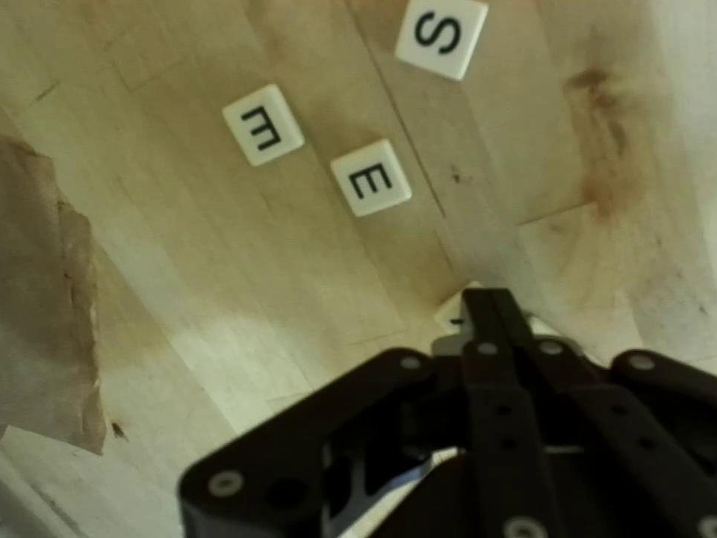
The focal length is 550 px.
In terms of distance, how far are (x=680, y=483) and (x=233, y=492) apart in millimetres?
65

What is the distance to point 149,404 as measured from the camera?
24.1 cm

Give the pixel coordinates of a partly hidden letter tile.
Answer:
(450, 313)

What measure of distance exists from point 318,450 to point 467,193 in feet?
0.301

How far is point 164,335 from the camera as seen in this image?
21.8cm

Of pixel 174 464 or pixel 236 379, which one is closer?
pixel 236 379

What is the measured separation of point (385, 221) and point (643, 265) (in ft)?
0.251

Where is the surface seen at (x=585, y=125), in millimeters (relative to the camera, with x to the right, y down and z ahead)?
(59, -38, 141)

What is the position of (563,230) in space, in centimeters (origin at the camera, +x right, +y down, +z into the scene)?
(5.9, -1.1, 15.6)

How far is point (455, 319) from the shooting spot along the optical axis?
0.586 ft

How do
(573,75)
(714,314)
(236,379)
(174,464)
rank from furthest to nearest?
(174,464) → (236,379) → (714,314) → (573,75)

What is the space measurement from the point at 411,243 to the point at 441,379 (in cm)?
5.7

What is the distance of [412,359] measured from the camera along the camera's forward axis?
11.9cm

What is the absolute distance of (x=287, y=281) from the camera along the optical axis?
19.0cm

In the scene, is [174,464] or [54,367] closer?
[54,367]

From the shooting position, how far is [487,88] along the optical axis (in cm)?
14.3

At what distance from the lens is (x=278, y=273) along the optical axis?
19.0 cm

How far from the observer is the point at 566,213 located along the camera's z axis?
15.3 centimetres
